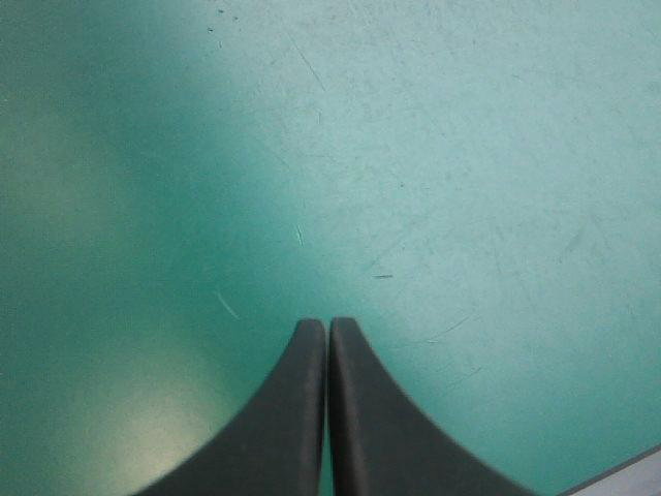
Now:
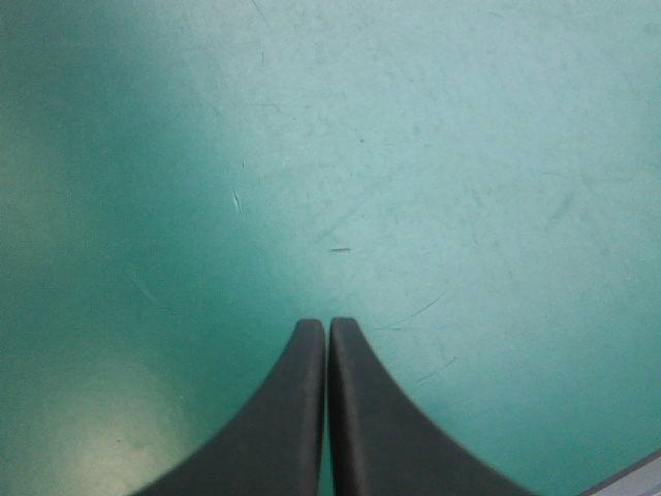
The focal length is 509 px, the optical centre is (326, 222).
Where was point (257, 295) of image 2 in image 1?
[317, 313]
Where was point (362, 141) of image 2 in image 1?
[402, 185]
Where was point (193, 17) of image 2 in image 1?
[263, 83]
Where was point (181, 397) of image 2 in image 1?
hidden
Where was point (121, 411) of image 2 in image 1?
[211, 405]
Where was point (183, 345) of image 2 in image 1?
[258, 353]
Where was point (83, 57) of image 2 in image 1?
[176, 118]
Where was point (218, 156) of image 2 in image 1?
[284, 199]
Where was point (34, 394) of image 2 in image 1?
[143, 389]
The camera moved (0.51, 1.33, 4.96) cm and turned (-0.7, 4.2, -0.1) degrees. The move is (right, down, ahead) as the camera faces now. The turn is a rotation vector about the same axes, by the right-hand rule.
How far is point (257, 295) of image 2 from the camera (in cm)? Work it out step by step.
Match in image 1: (317, 313)
Lens distortion: small
With the camera's turn undone = (317, 313) rotated by (0.7, -4.2, 0.1) degrees = (279, 307)
Parallax in x = 279 − 257 = 22 px
Pixels from centre = 279 − 326 = -47 px
Depth = (focal length × move right − pixels from centre × move ahead) ÷ parallax = (509 × 0.51 − (-47) × 4.96) ÷ 22 = (259.59 − (-233.12)) ÷ 22 = 492.71 ÷ 22 = 22.4 cm
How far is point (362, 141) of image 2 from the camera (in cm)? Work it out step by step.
Match in image 1: (402, 185)
Lens distortion: small
With the camera's turn undone = (402, 185) rotated by (0.7, -4.2, 0.1) degrees = (364, 179)
Parallax in y = 179 − 141 = 38 px
Pixels from centre = 179 − 222 = -43 px
Depth = (focal length × move down − pixels from centre × move ahead) ÷ parallax = (509 × 1.33 − (-43) × 4.96) ÷ 38 = (676.97 − (-213.28)) ÷ 38 = 890.25 ÷ 38 = 23.4 cm
